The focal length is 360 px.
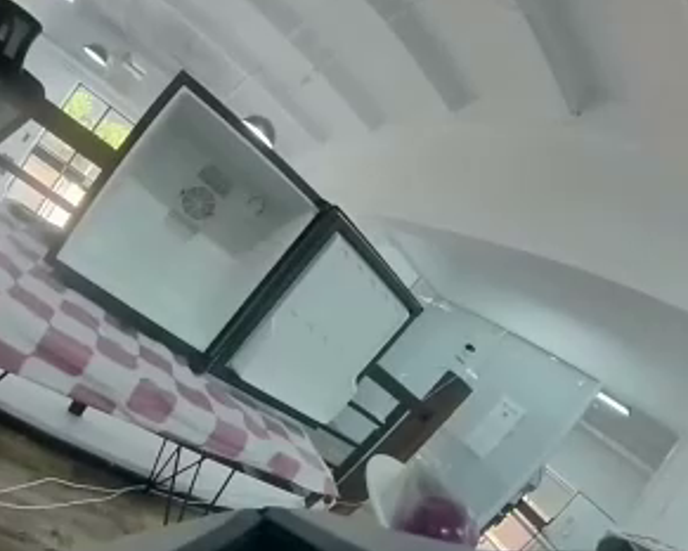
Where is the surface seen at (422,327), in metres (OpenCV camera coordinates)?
(1.090, 0.699, 5.030)

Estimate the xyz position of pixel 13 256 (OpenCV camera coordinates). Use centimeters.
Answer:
(-64.7, -6.8, 52.7)

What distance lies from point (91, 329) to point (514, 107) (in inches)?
156.19

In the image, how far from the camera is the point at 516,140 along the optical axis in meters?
3.15

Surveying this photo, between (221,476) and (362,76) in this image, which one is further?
(362,76)

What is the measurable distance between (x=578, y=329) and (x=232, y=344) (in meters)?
3.22

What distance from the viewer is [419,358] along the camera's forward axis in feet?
15.57

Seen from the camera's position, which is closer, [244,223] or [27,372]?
[27,372]

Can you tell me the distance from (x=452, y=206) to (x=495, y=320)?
1.80 meters

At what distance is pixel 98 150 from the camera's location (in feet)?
2.86

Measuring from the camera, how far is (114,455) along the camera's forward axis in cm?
113.3

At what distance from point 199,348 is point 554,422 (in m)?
3.83

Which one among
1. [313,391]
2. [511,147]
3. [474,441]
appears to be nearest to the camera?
[313,391]

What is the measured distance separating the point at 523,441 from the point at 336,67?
4.57 meters

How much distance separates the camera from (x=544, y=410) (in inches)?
137.72

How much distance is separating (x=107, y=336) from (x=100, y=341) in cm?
3.6

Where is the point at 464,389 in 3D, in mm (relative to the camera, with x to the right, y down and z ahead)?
(771, 679, 2187)

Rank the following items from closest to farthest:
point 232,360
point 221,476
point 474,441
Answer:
point 232,360, point 221,476, point 474,441

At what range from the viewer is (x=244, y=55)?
155.44 inches

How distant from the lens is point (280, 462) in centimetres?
74.5

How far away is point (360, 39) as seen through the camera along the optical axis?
360.8cm

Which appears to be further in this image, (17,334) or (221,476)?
(221,476)

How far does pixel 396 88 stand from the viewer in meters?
4.11
